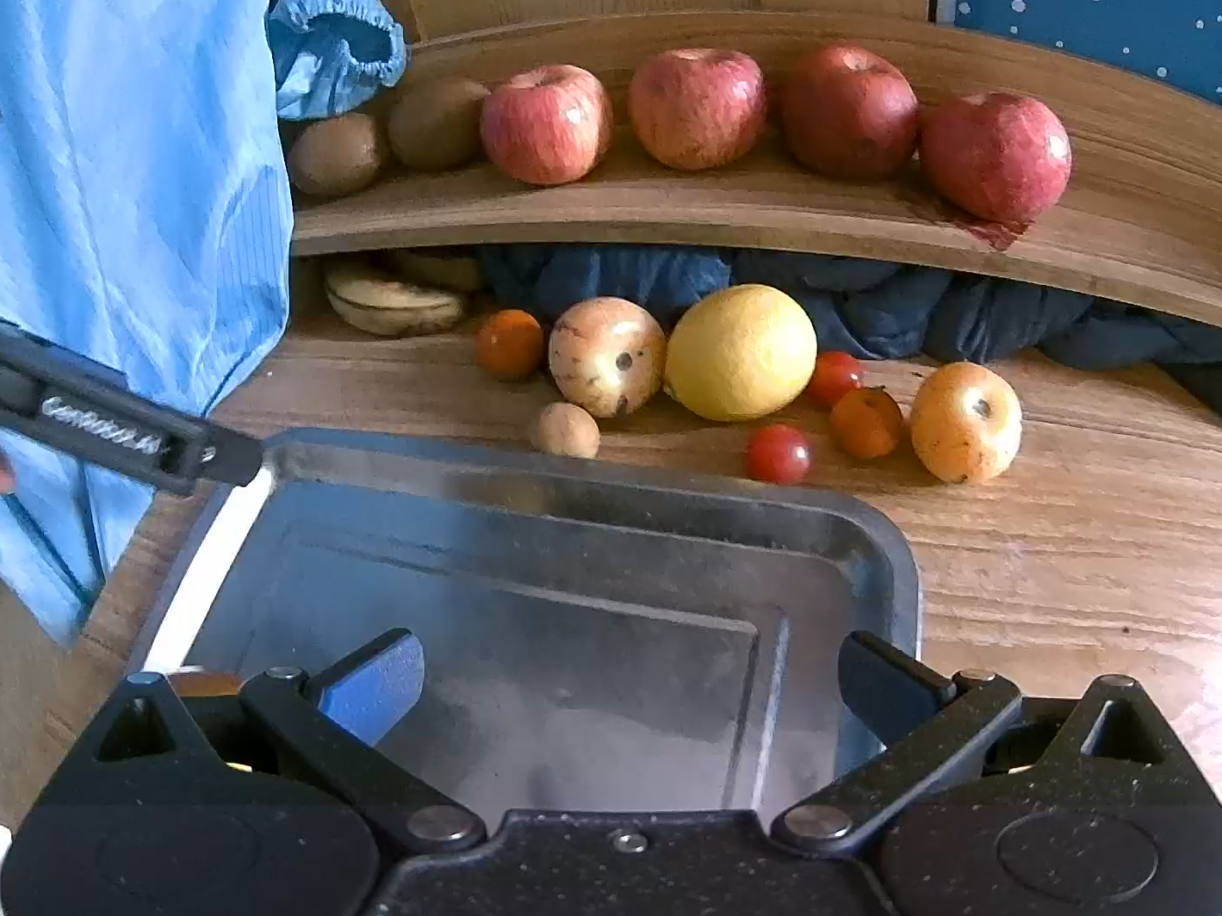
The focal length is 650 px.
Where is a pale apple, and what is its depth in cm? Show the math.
Pixel: (608, 354)
Edges: (606, 297), (606, 418)
Size in the image = 418 - 297 = 121 px
True size ≈ 5.0 cm
Distance = focal length × true size / size in the image = 650 × 5.0 / 121 = 26.9 cm
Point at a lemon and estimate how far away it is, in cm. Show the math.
Pixel: (741, 351)
Edges: (664, 353), (816, 353)
Size in the image = 816 - 664 = 152 px
True size ≈ 6.1 cm
Distance = focal length × true size / size in the image = 650 × 6.1 / 152 = 26.1 cm
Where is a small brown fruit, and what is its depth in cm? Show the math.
Pixel: (564, 430)
Edges: (530, 423), (600, 436)
Size in the image = √((600 - 530)² + (436 - 423)²) = 71 px
True size ≈ 3.0 cm
Distance = focal length × true size / size in the image = 650 × 3.0 / 71 = 27.5 cm
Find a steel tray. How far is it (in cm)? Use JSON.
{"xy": [587, 568], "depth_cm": 24.0}
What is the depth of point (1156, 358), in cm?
25.2
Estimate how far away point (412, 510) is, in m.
0.265
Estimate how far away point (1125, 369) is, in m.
0.265
